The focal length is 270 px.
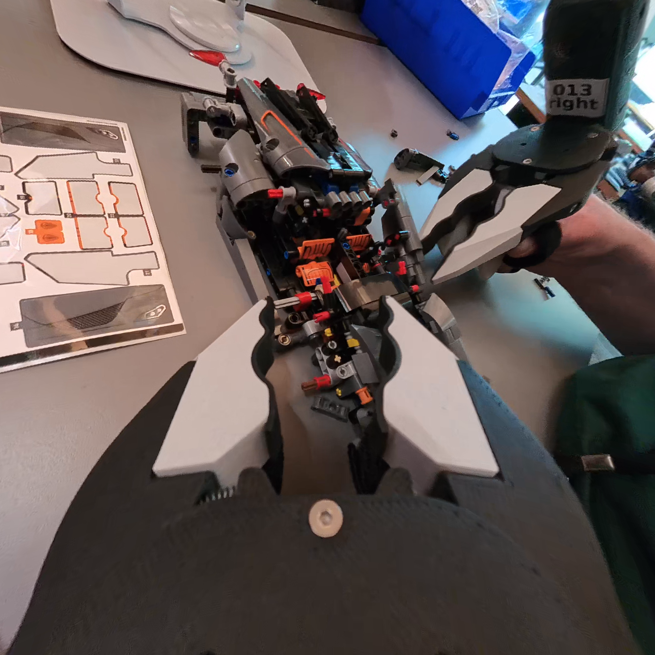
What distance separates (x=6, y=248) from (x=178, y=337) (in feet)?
0.282

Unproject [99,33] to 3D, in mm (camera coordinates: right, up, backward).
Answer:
(-174, 224, -210)

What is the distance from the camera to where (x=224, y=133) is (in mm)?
188

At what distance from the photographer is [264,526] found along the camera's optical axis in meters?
0.048

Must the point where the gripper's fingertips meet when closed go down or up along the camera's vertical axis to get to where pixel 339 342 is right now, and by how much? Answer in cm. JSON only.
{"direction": "down", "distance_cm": 2.4}

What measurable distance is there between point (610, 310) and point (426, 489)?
350mm

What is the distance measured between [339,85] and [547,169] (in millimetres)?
292

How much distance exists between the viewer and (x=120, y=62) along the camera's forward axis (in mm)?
206

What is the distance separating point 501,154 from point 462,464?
0.832 feet

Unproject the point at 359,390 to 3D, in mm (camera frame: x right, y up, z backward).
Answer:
(17, -33, -144)

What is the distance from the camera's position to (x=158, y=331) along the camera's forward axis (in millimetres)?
143

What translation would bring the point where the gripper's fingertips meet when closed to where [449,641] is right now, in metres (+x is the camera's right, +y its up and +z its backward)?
(0.016, -0.058, 0.115)

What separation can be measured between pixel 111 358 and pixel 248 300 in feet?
0.246

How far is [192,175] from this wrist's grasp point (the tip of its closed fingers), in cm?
14.0

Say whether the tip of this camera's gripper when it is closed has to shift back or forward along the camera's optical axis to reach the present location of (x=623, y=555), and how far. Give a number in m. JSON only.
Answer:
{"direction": "forward", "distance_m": 0.020}

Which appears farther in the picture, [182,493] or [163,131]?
[163,131]

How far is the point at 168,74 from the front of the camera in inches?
8.74

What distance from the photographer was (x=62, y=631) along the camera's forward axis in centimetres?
4.0

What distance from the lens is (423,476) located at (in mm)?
64

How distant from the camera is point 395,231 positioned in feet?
0.630

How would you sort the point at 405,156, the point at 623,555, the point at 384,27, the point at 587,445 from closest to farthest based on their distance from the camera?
the point at 623,555, the point at 587,445, the point at 405,156, the point at 384,27

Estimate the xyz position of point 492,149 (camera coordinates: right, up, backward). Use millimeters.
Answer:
(138, 149, -231)

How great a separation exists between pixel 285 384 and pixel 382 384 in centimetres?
8.9

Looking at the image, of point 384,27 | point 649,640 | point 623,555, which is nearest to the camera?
point 649,640

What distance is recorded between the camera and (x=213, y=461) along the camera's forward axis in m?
0.062

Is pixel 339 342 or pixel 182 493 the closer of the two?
pixel 182 493

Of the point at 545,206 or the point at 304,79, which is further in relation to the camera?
the point at 304,79
